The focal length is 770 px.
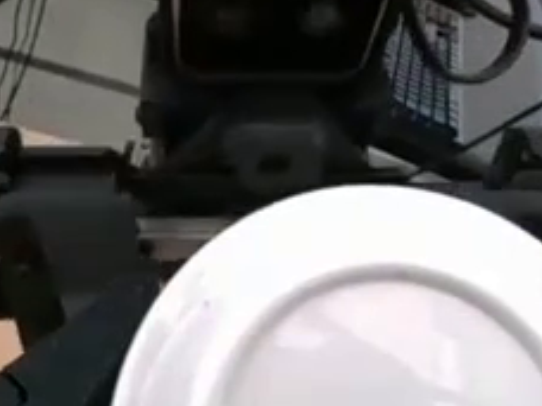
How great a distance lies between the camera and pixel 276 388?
0.217ft

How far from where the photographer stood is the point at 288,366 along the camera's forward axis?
0.067 meters

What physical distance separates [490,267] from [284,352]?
2.1cm

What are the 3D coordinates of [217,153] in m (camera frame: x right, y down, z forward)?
(-0.013, -0.012, 0.178)

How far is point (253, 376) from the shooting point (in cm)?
6.7

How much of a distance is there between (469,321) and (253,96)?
11.8 centimetres

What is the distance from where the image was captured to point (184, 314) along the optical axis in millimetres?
71

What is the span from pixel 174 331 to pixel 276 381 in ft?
0.035

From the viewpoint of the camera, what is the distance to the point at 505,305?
0.229 ft

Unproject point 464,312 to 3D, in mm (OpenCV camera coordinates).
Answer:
(17, 10, 70)

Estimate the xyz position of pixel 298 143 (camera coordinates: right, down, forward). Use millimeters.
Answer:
(6, -14, 176)

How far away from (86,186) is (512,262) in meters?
0.114

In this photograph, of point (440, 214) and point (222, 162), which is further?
point (222, 162)

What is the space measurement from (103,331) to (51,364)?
0.033 ft

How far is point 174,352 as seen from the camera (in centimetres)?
6.9

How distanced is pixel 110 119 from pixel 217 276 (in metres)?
2.419

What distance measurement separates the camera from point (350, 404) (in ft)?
0.215

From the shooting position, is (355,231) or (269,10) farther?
(269,10)

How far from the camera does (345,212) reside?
76 mm

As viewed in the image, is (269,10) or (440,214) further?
(269,10)

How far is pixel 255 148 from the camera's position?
0.175 meters
